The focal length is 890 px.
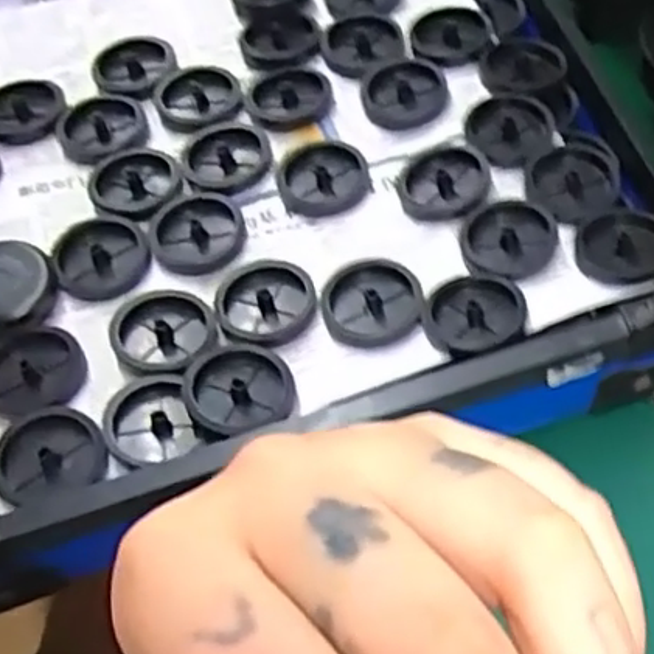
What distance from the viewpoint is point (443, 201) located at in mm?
514

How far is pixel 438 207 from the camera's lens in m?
0.513

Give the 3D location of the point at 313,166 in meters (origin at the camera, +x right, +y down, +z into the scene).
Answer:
(-0.006, -0.093, 0.545)

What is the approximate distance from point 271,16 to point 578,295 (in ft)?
0.959

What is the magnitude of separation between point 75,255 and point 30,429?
0.109 meters

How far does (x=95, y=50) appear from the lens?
2.071ft

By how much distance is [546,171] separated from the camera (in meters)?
0.519

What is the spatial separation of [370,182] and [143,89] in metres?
0.163

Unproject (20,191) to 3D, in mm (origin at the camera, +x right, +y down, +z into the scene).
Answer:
(-176, -77, 562)

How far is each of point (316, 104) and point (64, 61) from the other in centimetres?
17.4

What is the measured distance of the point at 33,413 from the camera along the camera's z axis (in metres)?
0.461

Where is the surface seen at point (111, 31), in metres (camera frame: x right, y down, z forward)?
(-0.138, -0.191, 0.636)

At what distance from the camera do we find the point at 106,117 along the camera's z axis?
23.18 inches

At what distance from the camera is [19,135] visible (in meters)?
0.583

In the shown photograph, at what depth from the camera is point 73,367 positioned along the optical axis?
0.483 m

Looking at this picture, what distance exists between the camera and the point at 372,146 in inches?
21.86

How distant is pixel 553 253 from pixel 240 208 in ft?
0.596

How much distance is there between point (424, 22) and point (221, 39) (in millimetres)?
134
